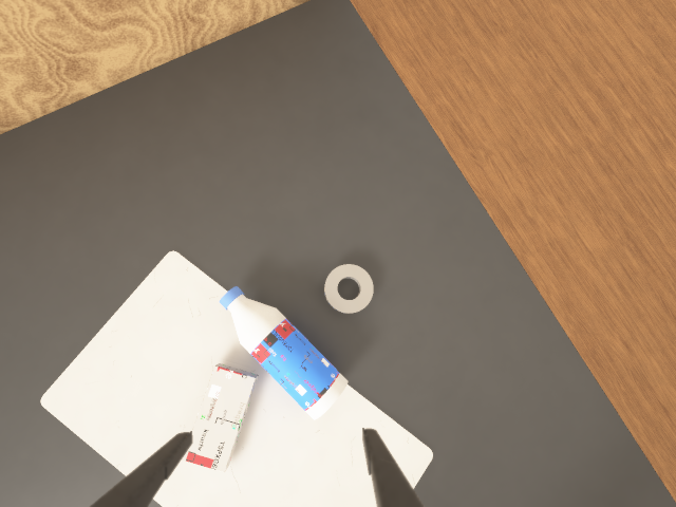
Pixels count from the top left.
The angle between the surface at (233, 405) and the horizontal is 0°.
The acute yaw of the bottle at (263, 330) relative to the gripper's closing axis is 45°.
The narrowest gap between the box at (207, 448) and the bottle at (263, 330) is 1.8 cm.
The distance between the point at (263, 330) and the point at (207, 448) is 16.2 cm.
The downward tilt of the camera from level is 79°.
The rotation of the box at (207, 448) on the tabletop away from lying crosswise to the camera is 73°.
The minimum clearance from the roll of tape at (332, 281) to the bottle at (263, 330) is 5.4 cm.
